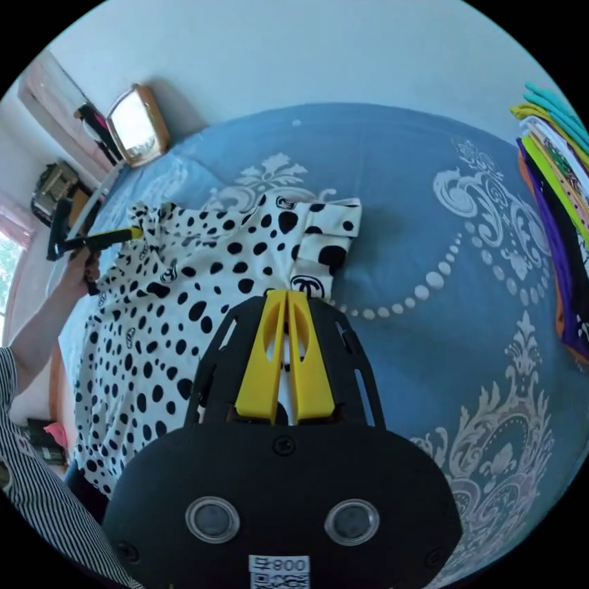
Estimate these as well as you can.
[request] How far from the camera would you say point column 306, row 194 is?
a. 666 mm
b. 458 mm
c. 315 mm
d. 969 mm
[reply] c
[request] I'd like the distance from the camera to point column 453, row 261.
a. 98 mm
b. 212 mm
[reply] b
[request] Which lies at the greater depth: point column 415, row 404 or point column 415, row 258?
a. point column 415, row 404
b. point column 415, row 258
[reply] b
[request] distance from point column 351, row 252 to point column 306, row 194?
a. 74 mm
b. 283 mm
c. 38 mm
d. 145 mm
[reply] d
